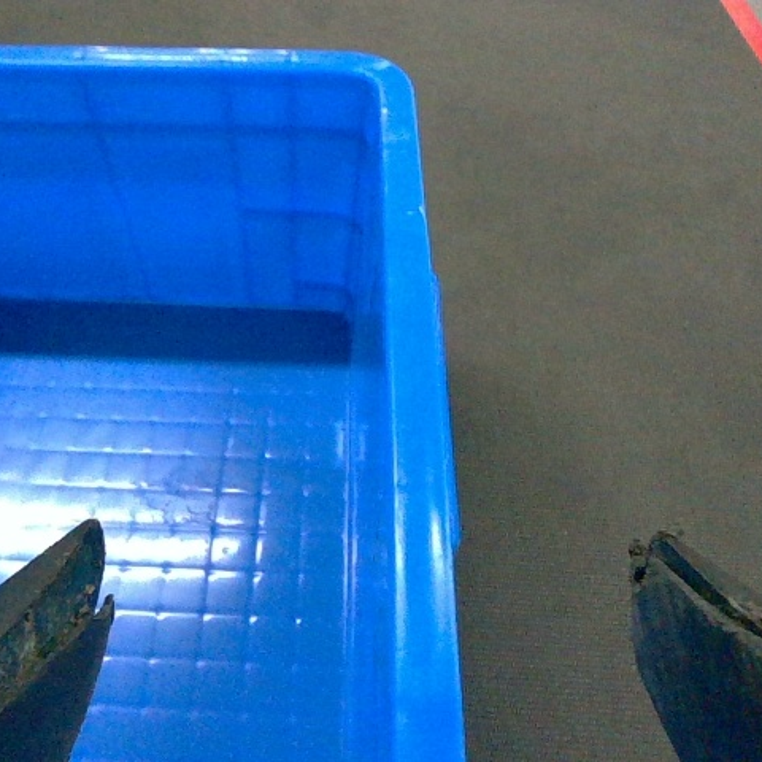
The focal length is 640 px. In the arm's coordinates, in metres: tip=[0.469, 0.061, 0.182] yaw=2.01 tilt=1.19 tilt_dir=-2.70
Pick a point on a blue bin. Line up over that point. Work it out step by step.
Blue bin: at (118, 286)
Spot straight below the gripper: (334, 757)
Error right in the image ≈ -0.133 m
Error up in the image ≈ 0.250 m
Image right, in the arm's axes = (cos(yaw), sin(yaw)) = (cos(2.01), sin(2.01)) = (-0.425, 0.905)
Image up, in the arm's axes = (-sin(yaw), cos(yaw)) = (-0.905, -0.425)
Move = error right × image right + error up × image up = -0.133 × (-0.425, 0.905) + 0.250 × (-0.905, -0.425) = (-0.170, -0.227) m
Goal = tip + move = (0.469, 0.061) + (-0.170, -0.227) = (0.299, -0.166) m
Length of the move = √((-0.170)² + (-0.227)²) = 0.284 m
Lined up before the move (within 0.02 m)? 0.284 ≥ 0.02, so no
